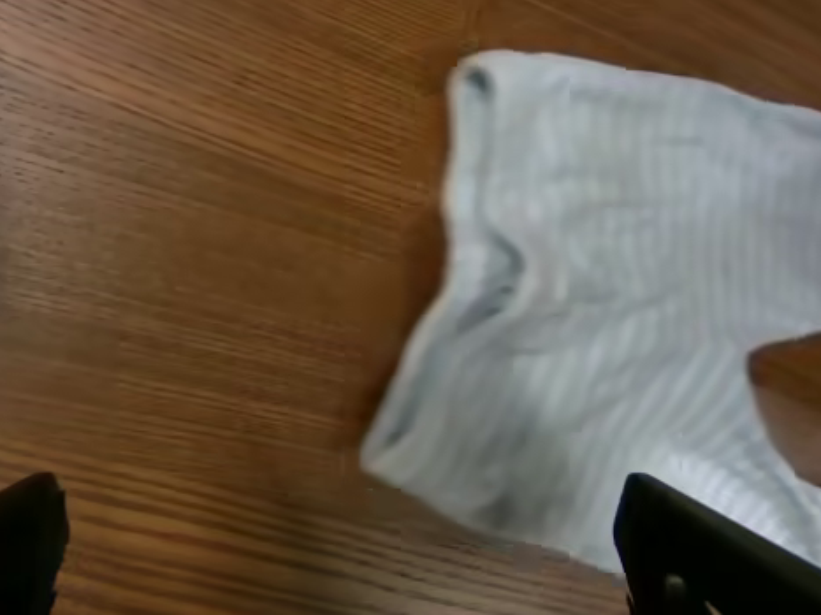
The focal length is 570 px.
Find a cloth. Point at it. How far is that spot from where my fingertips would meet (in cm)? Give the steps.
Where the fingertips would meet: at (340, 502), depth ≈ 9.5 cm
Cloth: at (674, 211), depth ≈ 25.5 cm
Forward = object depth - fingertip depth = 25.5 - 9.5 = 16.0 cm
Right of the fingertips ≈ 14.9 cm
Down from the fingertips ≈ -7.4 cm
Distance = √(forward² + right² + down²) = √(16.0² + 14.9² + (-7.4)²) = 23.1 cm
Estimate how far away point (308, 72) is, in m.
0.210
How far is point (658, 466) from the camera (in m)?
0.262
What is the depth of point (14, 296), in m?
0.191
